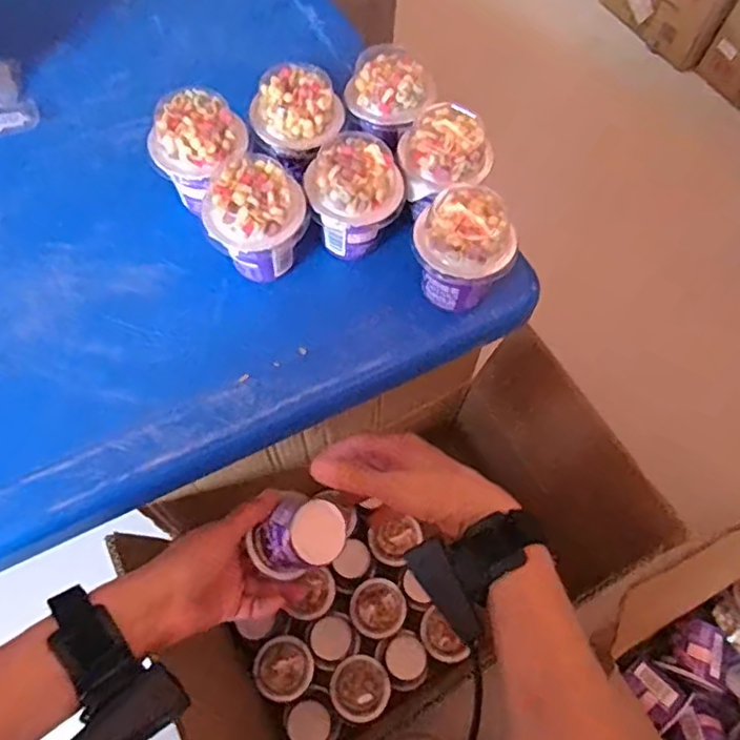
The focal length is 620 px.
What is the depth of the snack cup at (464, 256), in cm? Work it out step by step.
Opposite edges: (463, 184), (463, 312)
Physical size ≈ 9.0 cm
Size in the image = 312 - 184 = 128 px
Depth = focal length * physical size / size in the image = 620 * 9.0 / 128 = 43.6 cm
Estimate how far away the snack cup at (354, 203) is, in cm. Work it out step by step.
Opposite edges: (353, 131), (353, 259)
Physical size ≈ 9.3 cm
Size in the image = 259 - 131 = 128 px
Depth = focal length * physical size / size in the image = 620 * 9.3 / 128 = 45.0 cm
